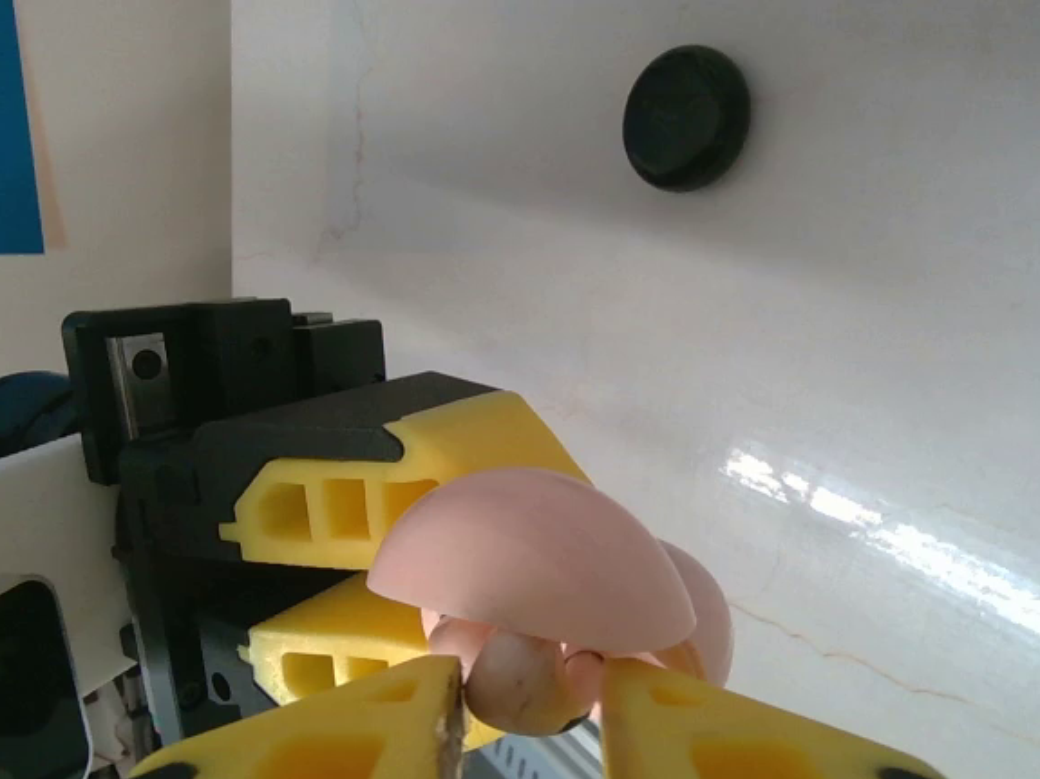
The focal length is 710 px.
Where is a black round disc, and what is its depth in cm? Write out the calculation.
Pixel: (690, 103)
Edge pixels: (687, 46), (687, 190)
Apparent span = 190 − 46 = 144 px
Physical span ≈ 4.8 cm
Depth = focal length × physical span ÷ apparent span = 710 × 4.8 ÷ 144 = 23.7 cm
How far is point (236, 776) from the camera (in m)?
0.061
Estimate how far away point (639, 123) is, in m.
0.262
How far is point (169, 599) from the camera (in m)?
0.148
